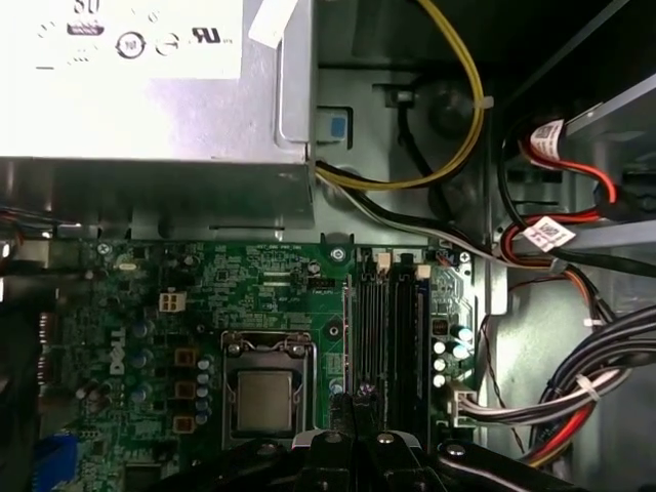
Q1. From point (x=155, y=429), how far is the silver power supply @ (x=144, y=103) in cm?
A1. Approximately 19.7 centimeters

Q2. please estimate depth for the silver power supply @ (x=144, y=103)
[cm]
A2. Approximately 9.1 centimeters

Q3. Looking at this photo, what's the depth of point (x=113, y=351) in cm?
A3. Approximately 22.7 centimeters

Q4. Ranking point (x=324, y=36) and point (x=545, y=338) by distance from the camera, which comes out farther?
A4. Point (x=545, y=338)

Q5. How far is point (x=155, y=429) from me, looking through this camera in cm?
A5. Approximately 22.5 centimeters

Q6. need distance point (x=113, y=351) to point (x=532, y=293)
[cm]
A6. Approximately 25.0 centimeters

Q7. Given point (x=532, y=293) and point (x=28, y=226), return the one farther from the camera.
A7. Point (x=532, y=293)

